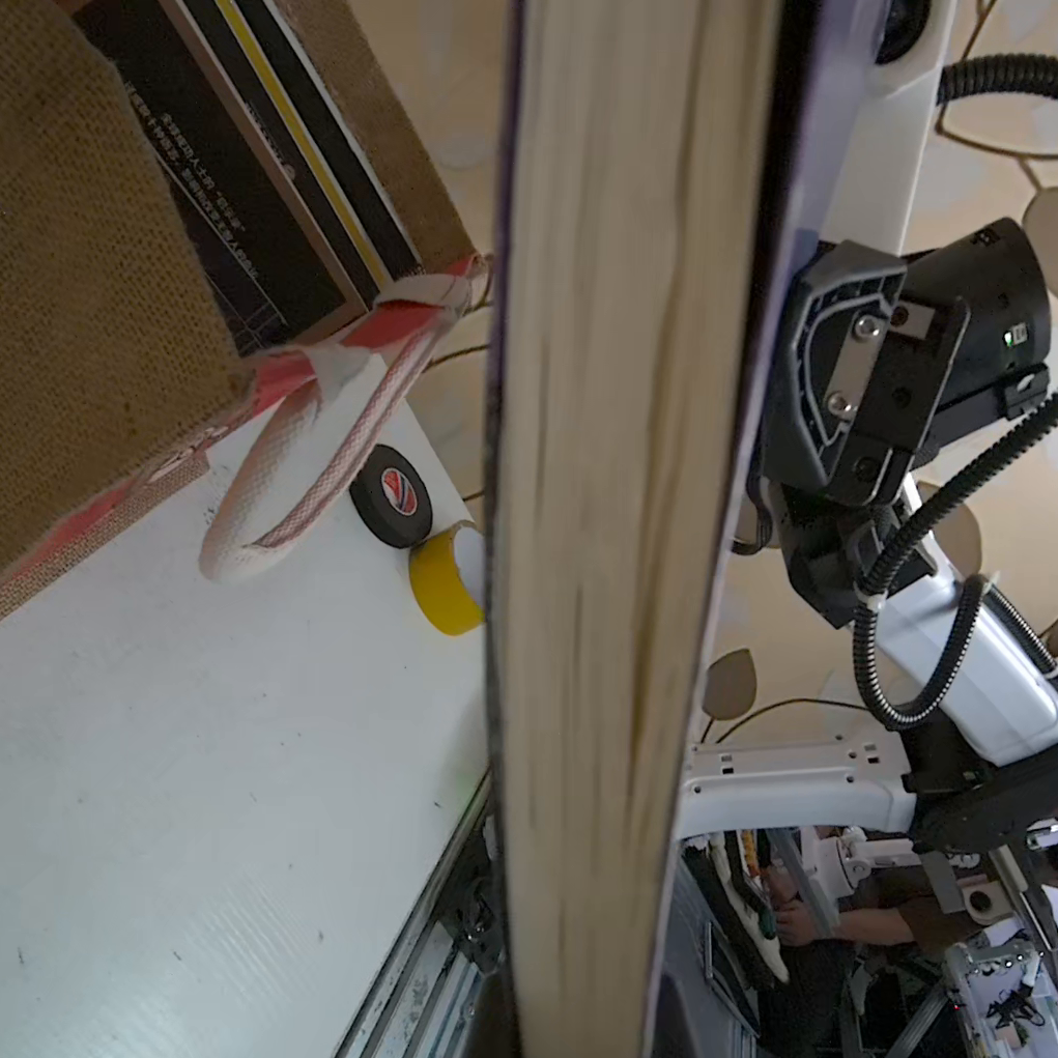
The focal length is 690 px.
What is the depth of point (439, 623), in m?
0.620
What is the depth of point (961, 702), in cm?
40.9
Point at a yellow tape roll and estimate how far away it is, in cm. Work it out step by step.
Location: (450, 593)
Edge pixels: (446, 531), (446, 633)
Apparent span = 633 - 531 = 102 px
Real span ~ 8.5 cm
Depth = focal length * real span / apparent span = 690 * 8.5 / 102 = 57.5 cm
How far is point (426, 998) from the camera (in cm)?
47.0
